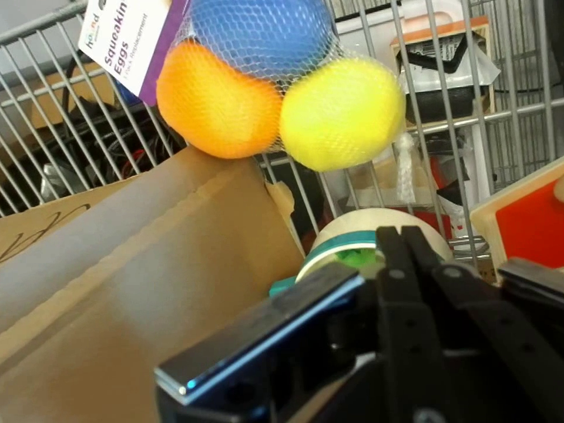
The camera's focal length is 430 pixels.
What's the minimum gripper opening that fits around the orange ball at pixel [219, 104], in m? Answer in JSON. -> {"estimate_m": 0.082}
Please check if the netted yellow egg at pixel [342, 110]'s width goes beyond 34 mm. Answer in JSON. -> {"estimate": true}
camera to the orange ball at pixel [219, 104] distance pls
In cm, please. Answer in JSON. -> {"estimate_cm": 26.2}
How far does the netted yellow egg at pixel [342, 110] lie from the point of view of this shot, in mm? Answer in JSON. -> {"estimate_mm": 249}
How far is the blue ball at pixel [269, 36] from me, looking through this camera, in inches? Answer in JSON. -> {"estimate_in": 9.2}
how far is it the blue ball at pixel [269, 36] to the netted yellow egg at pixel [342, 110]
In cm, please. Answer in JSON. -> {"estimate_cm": 5.7}
